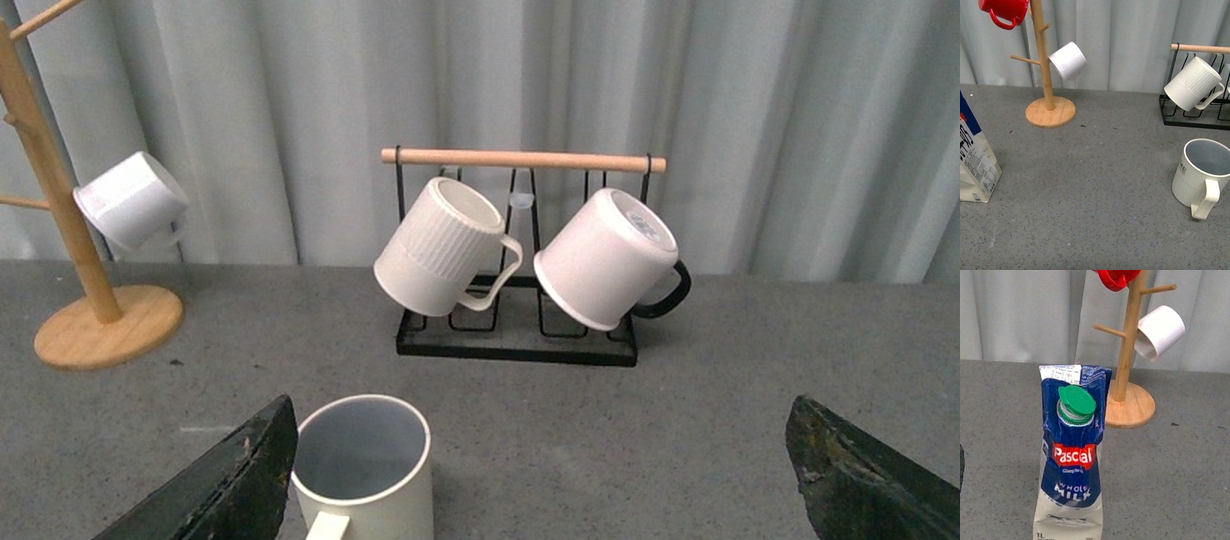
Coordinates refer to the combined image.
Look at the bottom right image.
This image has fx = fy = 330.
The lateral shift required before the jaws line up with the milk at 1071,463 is 0.008 m left.
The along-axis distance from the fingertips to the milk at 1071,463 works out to 0.125 m.
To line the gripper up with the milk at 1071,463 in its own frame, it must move 0.116 m down.
